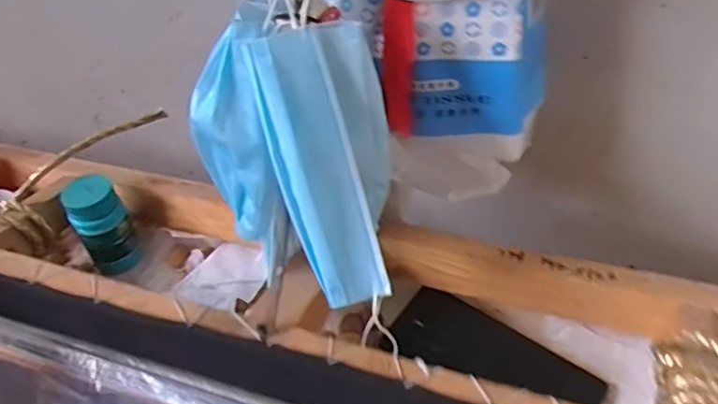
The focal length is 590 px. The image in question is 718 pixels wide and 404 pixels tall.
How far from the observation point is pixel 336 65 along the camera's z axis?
14.13 inches

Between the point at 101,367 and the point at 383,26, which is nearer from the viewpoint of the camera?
the point at 383,26

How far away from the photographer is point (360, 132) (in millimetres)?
381

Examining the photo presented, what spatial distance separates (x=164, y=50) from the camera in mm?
661

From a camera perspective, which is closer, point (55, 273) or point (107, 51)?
point (55, 273)

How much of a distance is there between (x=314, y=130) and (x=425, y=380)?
0.549 feet

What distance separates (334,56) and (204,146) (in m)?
0.119

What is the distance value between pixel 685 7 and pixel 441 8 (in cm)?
18.2

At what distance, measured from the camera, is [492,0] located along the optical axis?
0.381 meters

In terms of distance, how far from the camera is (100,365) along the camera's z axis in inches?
18.42

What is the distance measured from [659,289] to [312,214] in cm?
26.1

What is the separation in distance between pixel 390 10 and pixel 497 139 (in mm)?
125

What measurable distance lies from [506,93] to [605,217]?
216mm

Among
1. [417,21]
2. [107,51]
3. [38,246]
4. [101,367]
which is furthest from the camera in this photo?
[107,51]

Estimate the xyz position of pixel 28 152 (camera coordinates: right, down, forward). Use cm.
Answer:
(-34.3, -5.1, 61.6)

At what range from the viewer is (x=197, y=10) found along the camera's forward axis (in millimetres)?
624

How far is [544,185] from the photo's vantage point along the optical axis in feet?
1.852

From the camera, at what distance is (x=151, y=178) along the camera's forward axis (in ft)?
1.873

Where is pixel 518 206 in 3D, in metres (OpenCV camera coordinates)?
(0.157, 0.004, 0.582)

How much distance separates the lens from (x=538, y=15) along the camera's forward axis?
1.366 ft

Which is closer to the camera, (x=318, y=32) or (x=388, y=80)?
(x=318, y=32)

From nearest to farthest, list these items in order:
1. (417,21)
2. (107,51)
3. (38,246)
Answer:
(417,21) < (38,246) < (107,51)

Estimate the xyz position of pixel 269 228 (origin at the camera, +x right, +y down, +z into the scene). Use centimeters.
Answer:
(-6.5, 1.9, 43.3)
